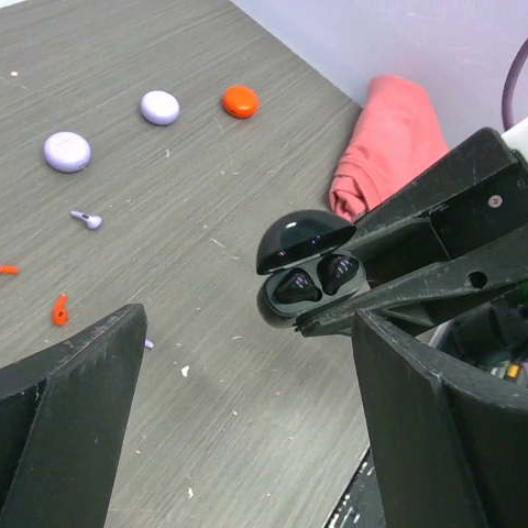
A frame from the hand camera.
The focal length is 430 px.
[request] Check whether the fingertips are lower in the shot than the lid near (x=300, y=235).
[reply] Yes.
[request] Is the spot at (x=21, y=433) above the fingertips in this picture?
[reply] No.
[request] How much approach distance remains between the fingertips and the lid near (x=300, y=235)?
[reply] 0.035 m or so.
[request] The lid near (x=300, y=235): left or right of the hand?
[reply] right
